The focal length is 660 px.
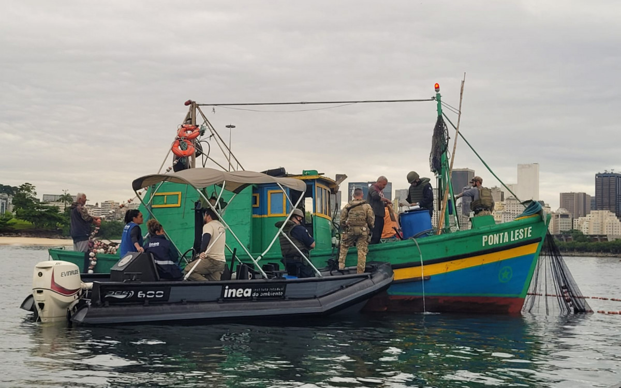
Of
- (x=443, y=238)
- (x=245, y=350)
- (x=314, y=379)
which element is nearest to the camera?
(x=314, y=379)

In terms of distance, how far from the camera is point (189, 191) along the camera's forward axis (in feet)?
51.6

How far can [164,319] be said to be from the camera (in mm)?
11039

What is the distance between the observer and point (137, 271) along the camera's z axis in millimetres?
11117

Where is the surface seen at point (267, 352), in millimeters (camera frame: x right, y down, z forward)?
(-608, 2230, 9312)

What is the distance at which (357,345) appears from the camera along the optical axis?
10125mm

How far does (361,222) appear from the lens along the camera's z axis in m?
13.5

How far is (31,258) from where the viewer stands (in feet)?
160

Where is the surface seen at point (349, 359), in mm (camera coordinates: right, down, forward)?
(529, 2246, 8969)

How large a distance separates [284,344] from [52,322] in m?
4.08

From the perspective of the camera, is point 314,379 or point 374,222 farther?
point 374,222

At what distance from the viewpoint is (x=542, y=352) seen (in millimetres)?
9977

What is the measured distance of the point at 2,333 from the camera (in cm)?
1062

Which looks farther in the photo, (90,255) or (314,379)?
(90,255)

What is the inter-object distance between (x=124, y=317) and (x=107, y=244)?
6065 mm

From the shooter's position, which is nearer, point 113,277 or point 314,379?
point 314,379

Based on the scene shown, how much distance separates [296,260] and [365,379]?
5.94 meters

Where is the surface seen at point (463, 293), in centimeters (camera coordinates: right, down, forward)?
(322, 210, 1393)

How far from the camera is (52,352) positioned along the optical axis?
888 cm

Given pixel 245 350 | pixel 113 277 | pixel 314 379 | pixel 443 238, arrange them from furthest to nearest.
1. pixel 443 238
2. pixel 113 277
3. pixel 245 350
4. pixel 314 379

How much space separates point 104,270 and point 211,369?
8.67 m

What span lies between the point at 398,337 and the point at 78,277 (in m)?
5.48

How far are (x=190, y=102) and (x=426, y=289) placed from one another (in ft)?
25.6
